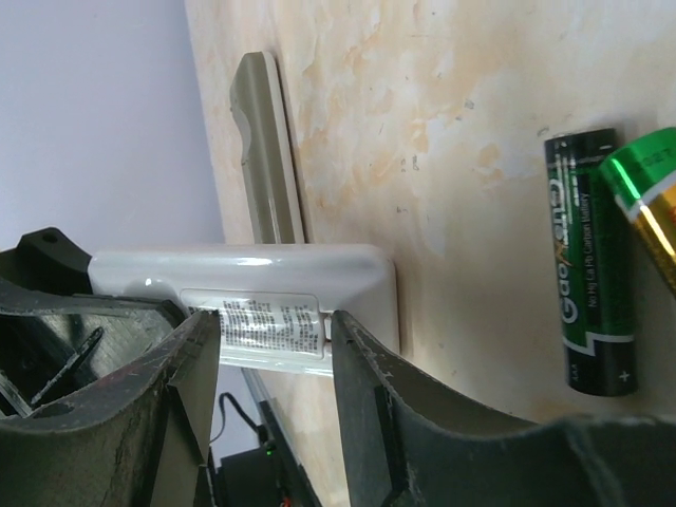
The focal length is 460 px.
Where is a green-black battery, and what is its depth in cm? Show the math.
Location: (590, 226)
Edge pixels: (580, 133), (608, 395)
Size in the image = √((608 - 580)² + (395 - 133)²) = 263 px
Actual size ≈ 4.2 cm
Depth = focal length × actual size / size in the image = 460 × 4.2 / 263 = 7.3 cm
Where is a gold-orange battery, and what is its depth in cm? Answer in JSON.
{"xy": [674, 201], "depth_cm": 5.7}
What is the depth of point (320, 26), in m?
0.177
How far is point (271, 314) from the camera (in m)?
0.162
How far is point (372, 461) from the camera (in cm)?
8.3
